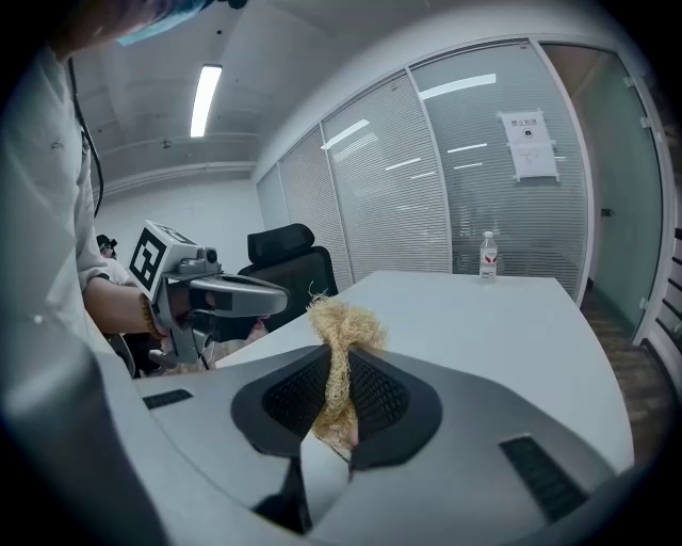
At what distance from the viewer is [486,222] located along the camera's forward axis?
819 millimetres

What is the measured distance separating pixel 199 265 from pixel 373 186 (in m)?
1.397

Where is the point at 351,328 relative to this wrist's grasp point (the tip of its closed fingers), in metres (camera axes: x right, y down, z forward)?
(0.013, -0.011, 0.003)

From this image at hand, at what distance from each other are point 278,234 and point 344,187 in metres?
1.050

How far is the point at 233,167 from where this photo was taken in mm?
2251

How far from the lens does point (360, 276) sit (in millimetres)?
1691

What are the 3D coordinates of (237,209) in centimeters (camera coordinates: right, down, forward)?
(-193.1, -108.4, 254.9)

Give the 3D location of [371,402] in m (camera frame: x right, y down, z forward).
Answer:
(0.015, 0.070, 0.070)

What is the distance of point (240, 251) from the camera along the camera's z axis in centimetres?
262.2

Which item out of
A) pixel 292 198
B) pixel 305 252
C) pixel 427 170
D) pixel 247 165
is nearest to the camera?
pixel 305 252

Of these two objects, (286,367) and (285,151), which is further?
(285,151)

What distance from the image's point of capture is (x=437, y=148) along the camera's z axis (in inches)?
33.81

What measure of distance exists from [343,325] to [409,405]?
7.1cm

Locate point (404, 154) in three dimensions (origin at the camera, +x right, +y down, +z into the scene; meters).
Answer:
(0.463, -0.862, 1.020)

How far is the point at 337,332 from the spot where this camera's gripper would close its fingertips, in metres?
0.009

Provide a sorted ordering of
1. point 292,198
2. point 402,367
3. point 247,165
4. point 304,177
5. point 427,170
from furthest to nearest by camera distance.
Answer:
1. point 247,165
2. point 292,198
3. point 304,177
4. point 427,170
5. point 402,367

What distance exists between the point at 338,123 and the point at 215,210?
244.4 centimetres

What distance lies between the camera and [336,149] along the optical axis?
54.28 inches

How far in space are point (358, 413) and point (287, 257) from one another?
701 mm

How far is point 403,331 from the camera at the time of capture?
421 mm

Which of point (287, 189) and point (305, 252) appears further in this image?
point (287, 189)

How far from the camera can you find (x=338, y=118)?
1.236 metres

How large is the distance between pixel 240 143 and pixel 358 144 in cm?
256.5

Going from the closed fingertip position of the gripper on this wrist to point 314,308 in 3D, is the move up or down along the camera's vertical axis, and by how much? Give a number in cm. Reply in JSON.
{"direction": "up", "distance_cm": 2.2}

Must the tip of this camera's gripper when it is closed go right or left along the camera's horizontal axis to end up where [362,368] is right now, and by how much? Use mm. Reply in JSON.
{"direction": "right", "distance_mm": 18}

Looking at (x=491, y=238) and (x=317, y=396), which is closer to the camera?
(x=317, y=396)

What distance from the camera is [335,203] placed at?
63.31 inches
